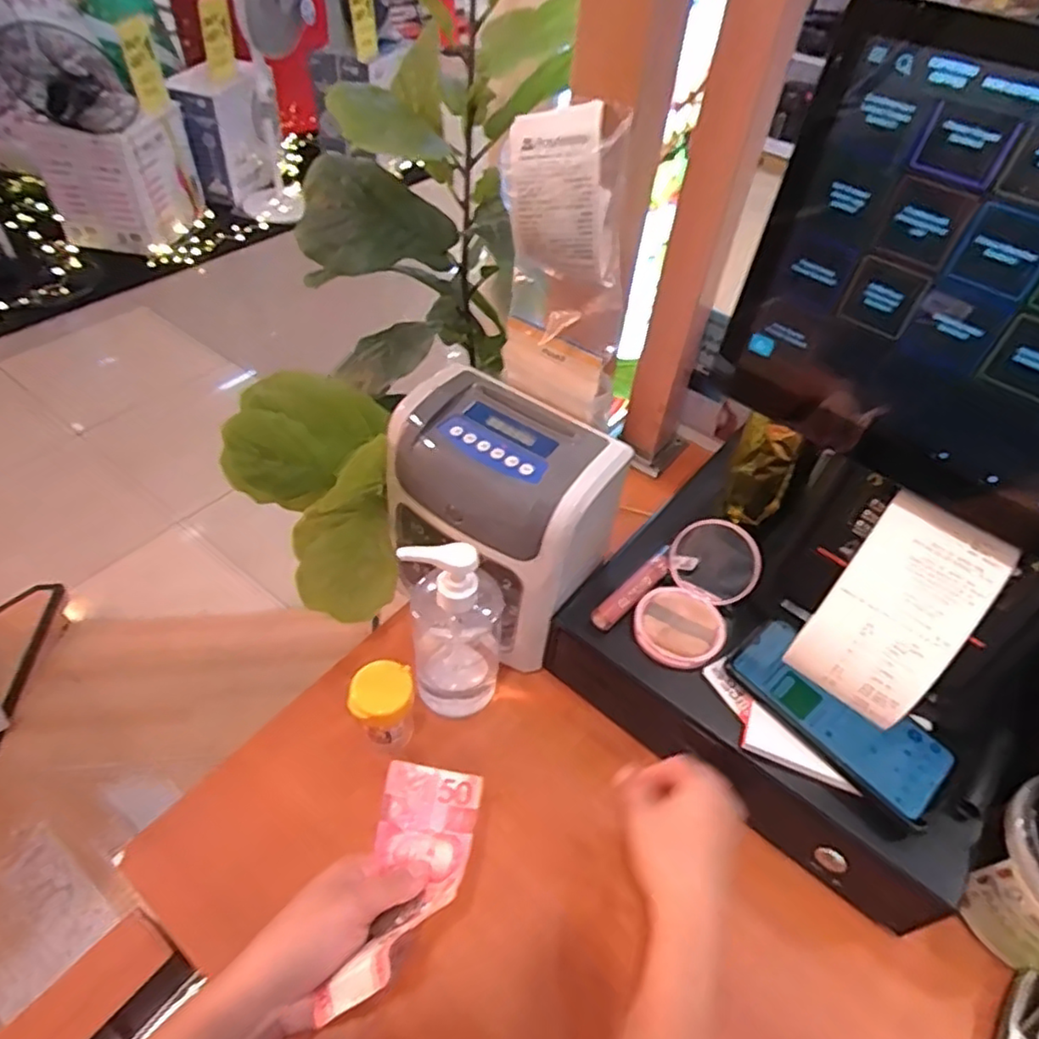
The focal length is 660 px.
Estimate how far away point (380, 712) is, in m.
0.508
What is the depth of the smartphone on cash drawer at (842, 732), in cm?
48.4
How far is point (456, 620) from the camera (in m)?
0.498
